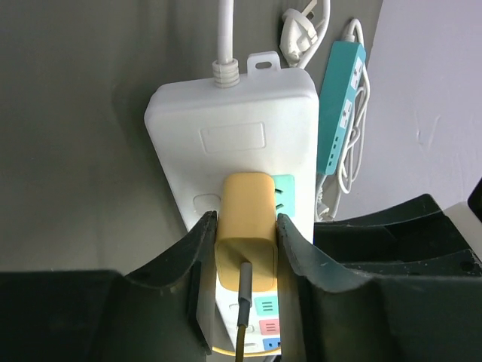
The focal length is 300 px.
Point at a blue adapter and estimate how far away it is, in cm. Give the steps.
Position in the image: (347, 56)
Edges: (320, 172), (350, 42)
Span in the image = √((350 - 320)² + (172 - 42)²) = 133 px
Real span ≈ 14.8 cm
Depth = focal length × real span / span in the image = 300 × 14.8 / 133 = 33.4 cm
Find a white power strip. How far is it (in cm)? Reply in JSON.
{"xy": [212, 132], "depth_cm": 12.9}
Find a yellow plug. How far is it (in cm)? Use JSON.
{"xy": [246, 224], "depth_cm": 12.5}
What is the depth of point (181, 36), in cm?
15.1
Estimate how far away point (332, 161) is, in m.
0.365
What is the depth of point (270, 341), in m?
0.256
